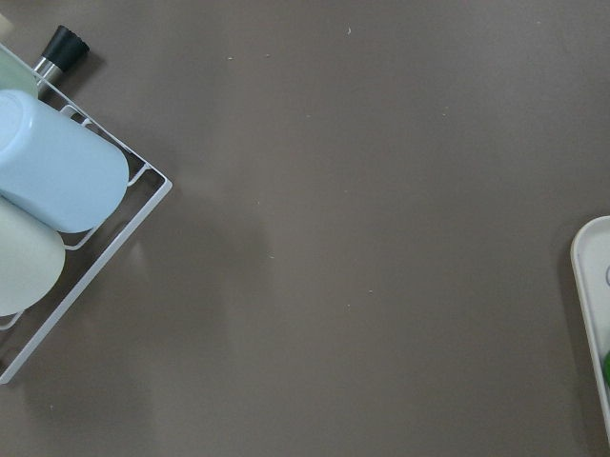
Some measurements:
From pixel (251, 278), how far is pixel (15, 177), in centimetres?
About 19.2 cm.
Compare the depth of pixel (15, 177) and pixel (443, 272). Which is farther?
Pixel (443, 272).
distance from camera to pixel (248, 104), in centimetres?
About 42.4 cm.
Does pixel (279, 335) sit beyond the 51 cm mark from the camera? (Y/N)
N.
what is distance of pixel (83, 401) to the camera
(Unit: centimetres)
About 37.4 cm.
